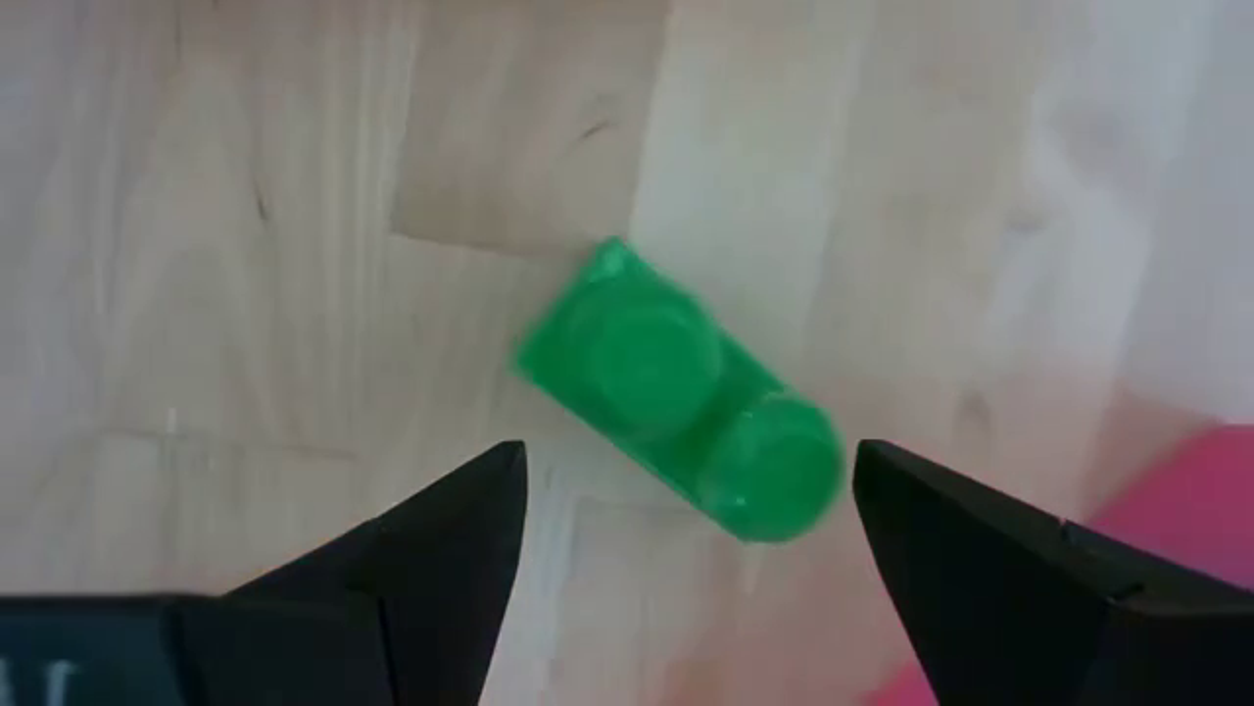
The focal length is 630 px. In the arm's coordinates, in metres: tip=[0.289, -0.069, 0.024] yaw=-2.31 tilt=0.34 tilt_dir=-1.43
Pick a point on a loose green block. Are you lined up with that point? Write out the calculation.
Loose green block: pixel (675, 424)
Spot straight below the gripper: (690, 462)
Gap right in the image: about -0.004 m
Gap up in the image: about 0.007 m
Image right, in the arm's axes = (cos(yaw), sin(yaw)) = (cos(-2.31), sin(-2.31)) = (-0.674, -0.739)
Image up, in the arm's axes = (-sin(yaw), cos(yaw)) = (0.739, -0.674)
Move = gap right * image right + gap up * image up = -0.004 * (-0.674, -0.739) + 0.007 * (0.739, -0.674) = (0.008, -0.002) m
Target = tip + move = (0.289, -0.069) + (0.008, -0.002) = (0.297, -0.071) m
Length of the move = sqrt(0.008^2 + (-0.002)^2) = 0.008 m
Lined up (within 0.02 m)? 0.008 < 0.02, so yes
